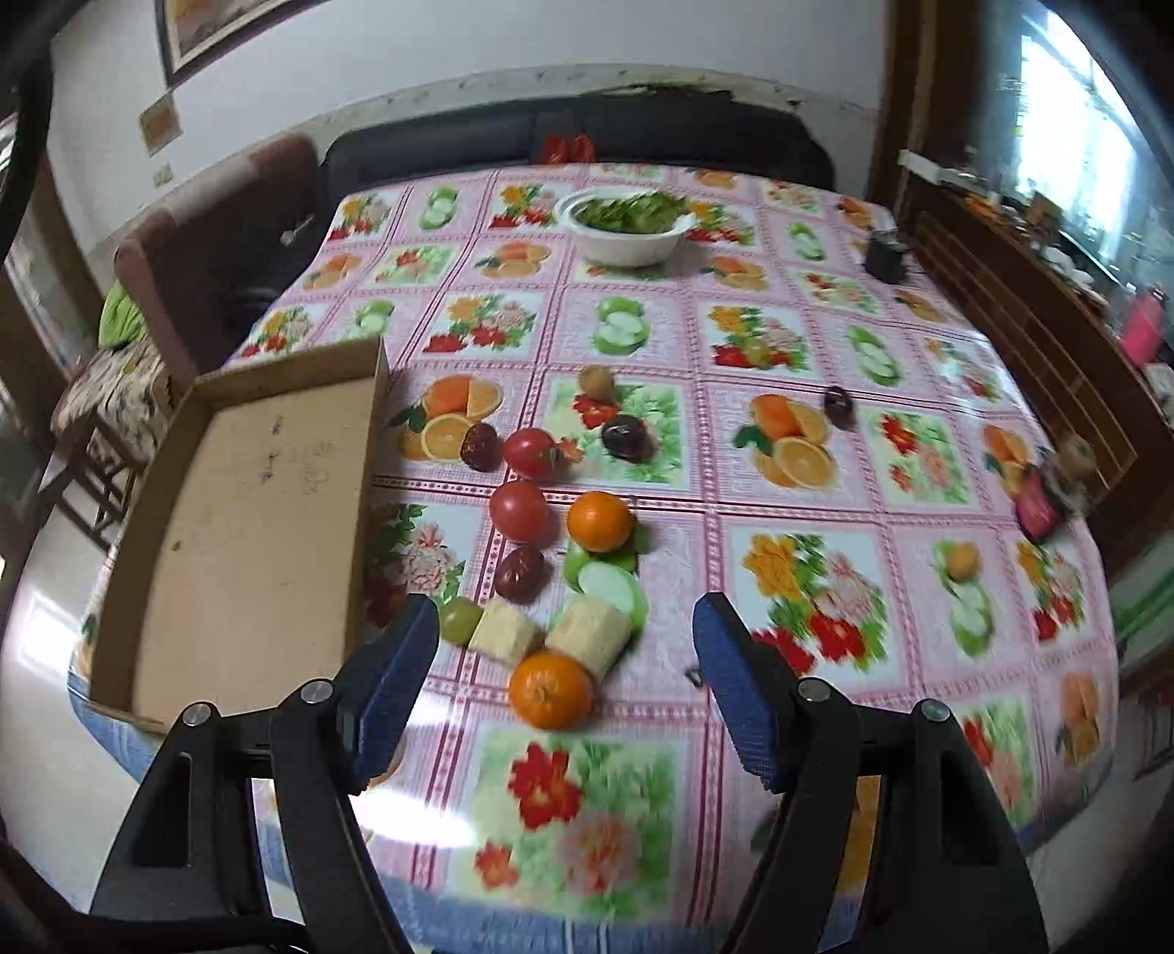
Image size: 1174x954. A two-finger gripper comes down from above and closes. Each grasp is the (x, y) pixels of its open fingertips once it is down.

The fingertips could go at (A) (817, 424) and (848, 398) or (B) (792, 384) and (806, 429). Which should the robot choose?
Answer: A

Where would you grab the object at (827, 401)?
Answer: [[804, 390], [864, 436]]

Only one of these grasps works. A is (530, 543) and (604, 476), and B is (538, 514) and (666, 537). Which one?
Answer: B

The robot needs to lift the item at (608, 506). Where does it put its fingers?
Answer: [[555, 565], [630, 495]]

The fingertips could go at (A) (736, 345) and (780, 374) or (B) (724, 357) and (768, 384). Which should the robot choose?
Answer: A

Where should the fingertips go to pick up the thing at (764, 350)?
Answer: [[737, 346], [781, 370]]

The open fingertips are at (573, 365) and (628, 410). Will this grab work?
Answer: Yes

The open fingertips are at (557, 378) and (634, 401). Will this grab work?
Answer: Yes

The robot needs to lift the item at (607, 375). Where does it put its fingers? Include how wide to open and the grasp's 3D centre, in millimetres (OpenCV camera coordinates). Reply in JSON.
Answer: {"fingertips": [[567, 389], [623, 385]], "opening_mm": 40, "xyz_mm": [22, -67, 316]}

